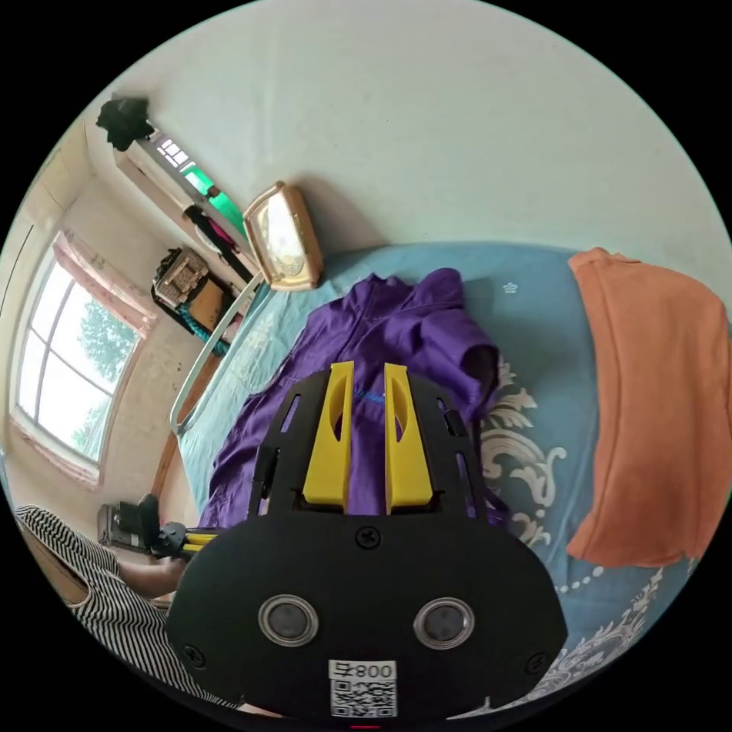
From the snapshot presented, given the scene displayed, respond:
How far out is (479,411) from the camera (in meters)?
0.273

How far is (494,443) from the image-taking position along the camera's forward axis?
0.254 m

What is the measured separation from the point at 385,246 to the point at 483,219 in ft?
1.094

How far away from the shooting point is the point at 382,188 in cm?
47.9

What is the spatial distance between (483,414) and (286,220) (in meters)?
0.803

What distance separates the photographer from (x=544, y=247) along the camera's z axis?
0.352m

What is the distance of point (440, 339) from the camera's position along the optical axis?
30.8cm

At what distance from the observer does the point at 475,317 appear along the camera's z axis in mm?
369

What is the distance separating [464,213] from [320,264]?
1.642 feet

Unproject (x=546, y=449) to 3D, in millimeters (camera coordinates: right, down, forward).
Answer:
(240, 108, 213)

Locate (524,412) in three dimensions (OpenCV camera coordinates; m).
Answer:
(0.225, 0.063, 0.253)

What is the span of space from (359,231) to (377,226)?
0.082 meters

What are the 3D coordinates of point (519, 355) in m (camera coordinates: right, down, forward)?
(0.244, -0.019, 0.294)

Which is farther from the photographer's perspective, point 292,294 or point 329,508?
point 292,294

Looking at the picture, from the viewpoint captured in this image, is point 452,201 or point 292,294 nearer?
point 452,201

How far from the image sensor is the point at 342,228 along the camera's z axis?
2.247 feet

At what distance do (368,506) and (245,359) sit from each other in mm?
722

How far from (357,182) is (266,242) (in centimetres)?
49.8

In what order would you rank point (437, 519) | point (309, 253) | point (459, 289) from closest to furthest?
point (437, 519), point (459, 289), point (309, 253)

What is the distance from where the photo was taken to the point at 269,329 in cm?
78.2

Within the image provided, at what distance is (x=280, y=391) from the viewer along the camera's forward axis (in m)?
0.537

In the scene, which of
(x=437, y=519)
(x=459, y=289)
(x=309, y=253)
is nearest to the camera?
(x=437, y=519)

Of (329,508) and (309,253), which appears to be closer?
(329,508)
